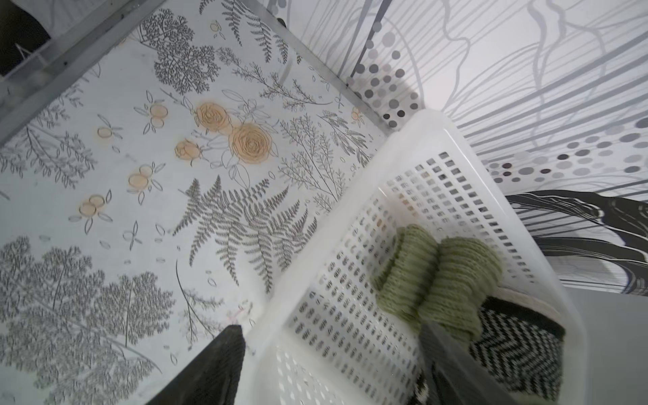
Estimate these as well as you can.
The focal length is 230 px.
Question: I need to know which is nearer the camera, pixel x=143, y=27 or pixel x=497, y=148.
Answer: pixel x=143, y=27

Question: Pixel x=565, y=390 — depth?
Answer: 10.3 in

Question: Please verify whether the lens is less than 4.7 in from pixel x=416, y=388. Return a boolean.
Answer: false

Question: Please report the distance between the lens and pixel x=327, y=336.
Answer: 9.7 in

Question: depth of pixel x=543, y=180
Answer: 12.2 in

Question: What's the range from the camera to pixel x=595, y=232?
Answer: 13.4 in

